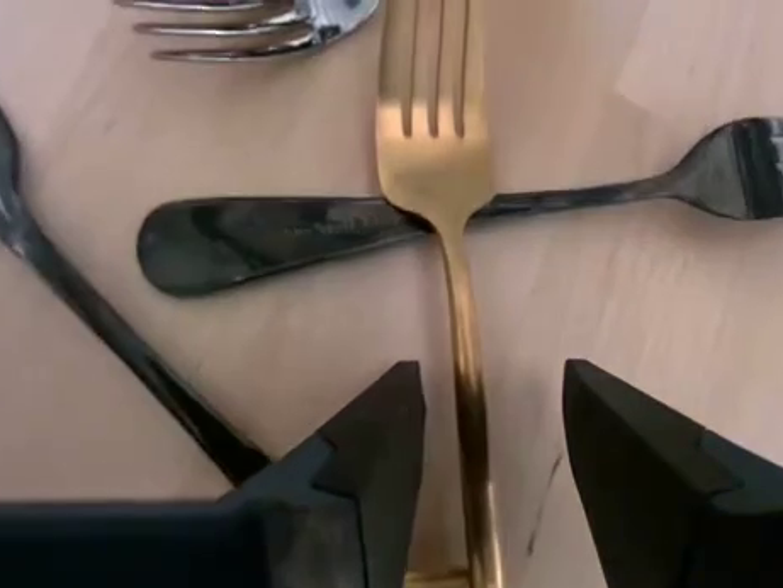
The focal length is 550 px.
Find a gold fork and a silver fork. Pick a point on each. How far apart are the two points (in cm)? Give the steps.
Gold fork: at (435, 167), depth ~ 11.4 cm
Silver fork: at (257, 28), depth ~ 11.2 cm
Difference in the image plane ~ 4.6 cm
Depth difference = 11.4 - 11.2 = 0.2 cm
Distance = sqrt(difference in the image plane**2 + depth difference**2) = sqrt(4.6**2 + 0.2**2) = 4.6 cm
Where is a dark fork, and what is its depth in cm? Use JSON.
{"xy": [756, 175], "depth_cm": 12.6}
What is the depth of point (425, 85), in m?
0.117
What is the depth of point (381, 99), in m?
0.115
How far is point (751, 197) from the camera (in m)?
0.126
